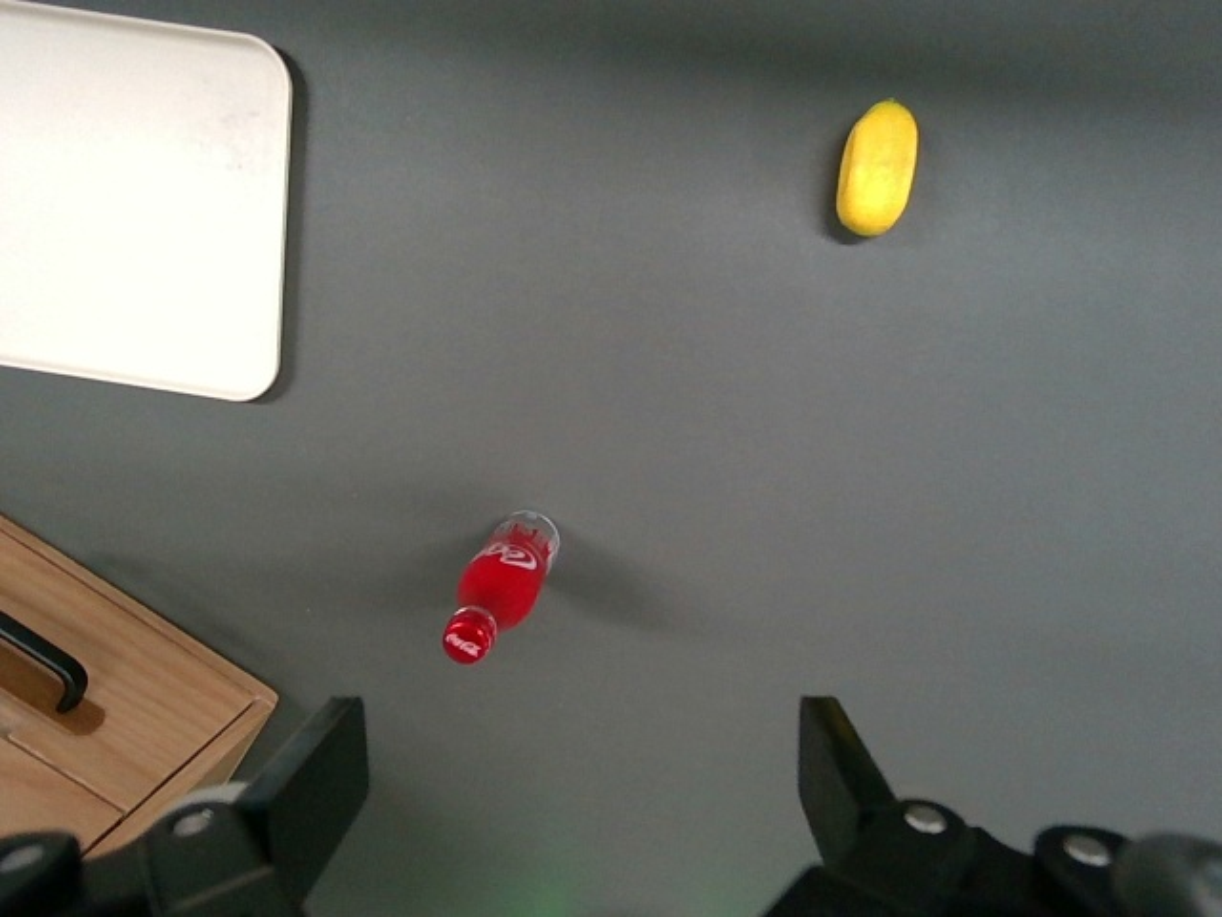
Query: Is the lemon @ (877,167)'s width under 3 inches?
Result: yes
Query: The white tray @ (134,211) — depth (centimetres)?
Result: About 56.8 centimetres.
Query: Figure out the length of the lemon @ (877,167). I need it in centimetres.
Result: My estimate is 9.3 centimetres.
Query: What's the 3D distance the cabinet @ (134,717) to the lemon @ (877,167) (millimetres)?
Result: roughly 663 millimetres
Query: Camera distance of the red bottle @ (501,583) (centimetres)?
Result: Somewhere near 47.8 centimetres.
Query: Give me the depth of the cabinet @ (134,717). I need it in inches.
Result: It's roughly 21.3 inches from the lens.
